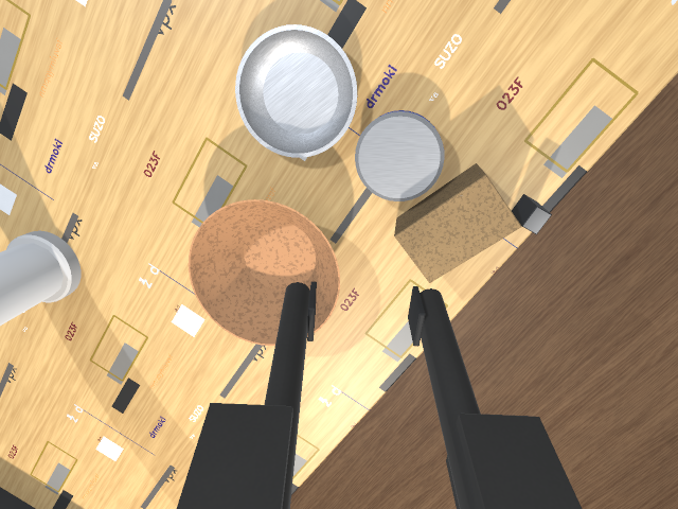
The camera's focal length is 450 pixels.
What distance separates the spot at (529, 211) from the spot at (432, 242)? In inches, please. 3.7
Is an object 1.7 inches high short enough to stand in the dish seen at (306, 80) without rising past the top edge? No.
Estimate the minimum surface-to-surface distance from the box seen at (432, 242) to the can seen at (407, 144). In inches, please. 0.4
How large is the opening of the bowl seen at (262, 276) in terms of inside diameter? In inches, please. 6.1
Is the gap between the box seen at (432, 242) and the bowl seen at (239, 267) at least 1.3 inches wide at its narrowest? Yes.
